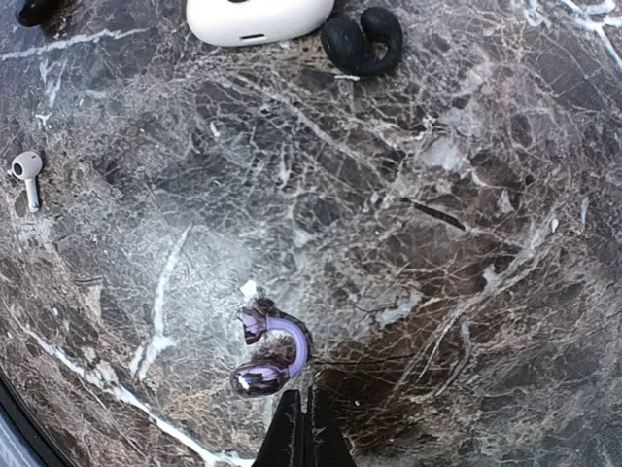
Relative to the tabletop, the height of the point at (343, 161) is 0.00 m.
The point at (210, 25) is 0.02 m above the tabletop.
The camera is 0.10 m above the tabletop.
